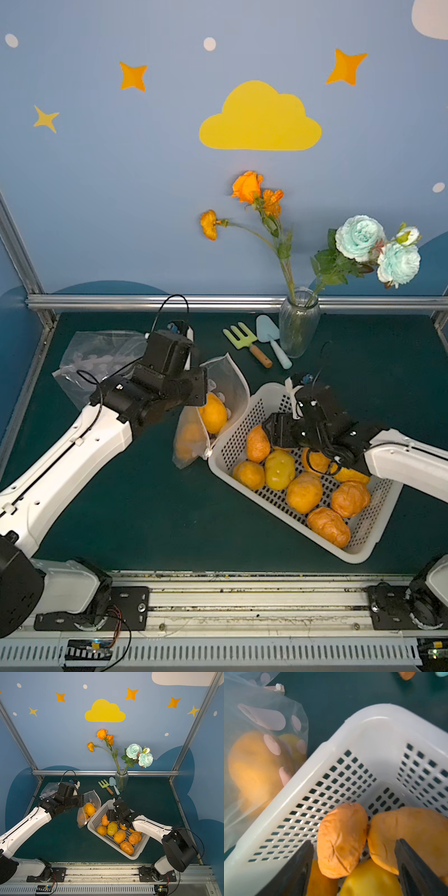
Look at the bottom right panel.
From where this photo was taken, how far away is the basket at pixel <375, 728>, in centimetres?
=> The depth is 11.5 cm.
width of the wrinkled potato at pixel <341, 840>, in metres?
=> I'd put it at 0.052 m.
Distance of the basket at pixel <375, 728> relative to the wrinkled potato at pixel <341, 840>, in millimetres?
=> I get 106 mm.
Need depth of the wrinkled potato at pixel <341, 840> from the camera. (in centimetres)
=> Around 12.4 cm.
